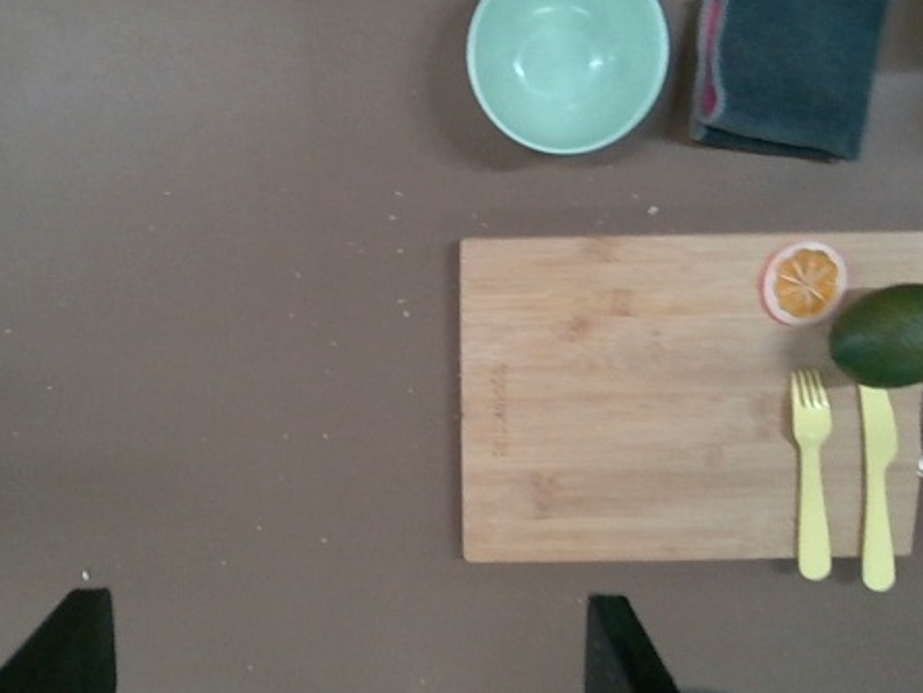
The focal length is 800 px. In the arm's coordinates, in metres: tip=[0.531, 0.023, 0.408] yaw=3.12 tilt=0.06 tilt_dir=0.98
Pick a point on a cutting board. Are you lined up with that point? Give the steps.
Cutting board: at (628, 360)
Spot straight below the gripper: (409, 308)
Offset right in the picture ≈ 0.152 m
Offset up in the picture ≈ -0.037 m
Picture right, in the arm's axes = (cos(yaw), sin(yaw)) = (cos(3.12), sin(3.12)) = (-1.000, 0.022)
Picture up, in the arm's axes = (-sin(yaw), cos(yaw)) = (-0.022, -1.000)
Move = offset right × picture right + offset up × picture up = 0.152 × (-1.000, 0.022) + (-0.037) × (-0.022, -1.000) = (-0.151, 0.040) m
New position = tip + move = (0.531, 0.023) + (-0.151, 0.040) = (0.380, 0.063) m
Distance to move = √((-0.151)² + 0.040²) = 0.156 m
Lined up (within 0.02 m)? 0.156 ≥ 0.02, so no
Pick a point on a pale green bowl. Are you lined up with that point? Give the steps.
Pale green bowl: at (568, 29)
Spot straight below the gripper: (409, 308)
Offset right in the picture ≈ 0.105 m
Offset up in the picture ≈ 0.183 m
Picture right, in the arm's axes = (cos(yaw), sin(yaw)) = (cos(3.12), sin(3.12)) = (-1.000, 0.022)
Picture up, in the arm's axes = (-sin(yaw), cos(yaw)) = (-0.022, -1.000)
Move = offset right × picture right + offset up × picture up = 0.105 × (-1.000, 0.022) + 0.183 × (-0.022, -1.000) = (-0.109, -0.181) m
New position = tip + move = (0.531, 0.023) + (-0.109, -0.181) = (0.422, -0.158) m
Distance to move = √((-0.109)² + (-0.181)²) = 0.211 m
Lined up (within 0.02 m)? 0.211 ≥ 0.02, so no
